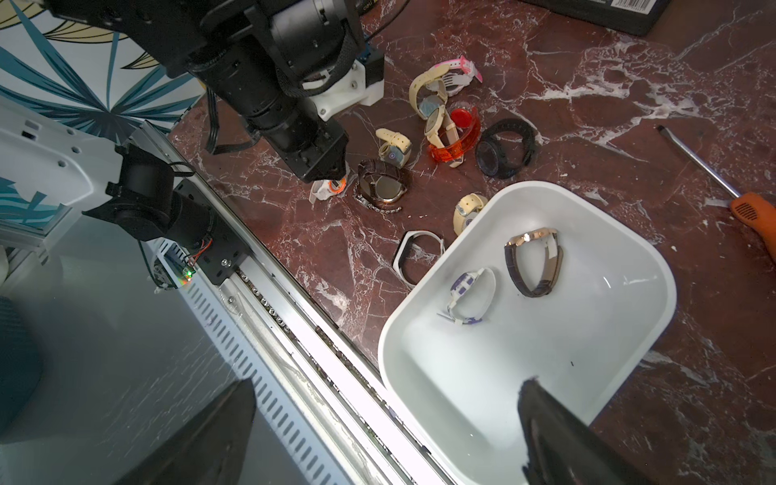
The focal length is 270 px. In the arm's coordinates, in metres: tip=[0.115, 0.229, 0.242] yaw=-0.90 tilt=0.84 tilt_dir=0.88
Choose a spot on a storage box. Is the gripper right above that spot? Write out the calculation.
Storage box: pixel (483, 399)
Going straight down, the gripper lands at: (428, 361)
Gap right in the picture ≈ 0.054 m
Gap up in the picture ≈ -0.033 m
Picture right, in the arm's axes = (cos(yaw), sin(yaw)) = (cos(-0.90), sin(-0.90)) = (0.622, -0.783)
Picture up, in the arm's axes = (-sin(yaw), cos(yaw)) = (0.783, 0.622)
Move = gap right × picture right + gap up × picture up = 0.054 × (0.622, -0.783) + (-0.033) × (0.783, 0.622) = (0.008, -0.063) m
Goal = tip + move = (0.115, 0.229) + (0.008, -0.063) = (0.123, 0.166) m
Length of the move = √(0.008² + (-0.063)²) = 0.064 m
Lined up (within 0.02 m)? 0.064 ≥ 0.02, so no
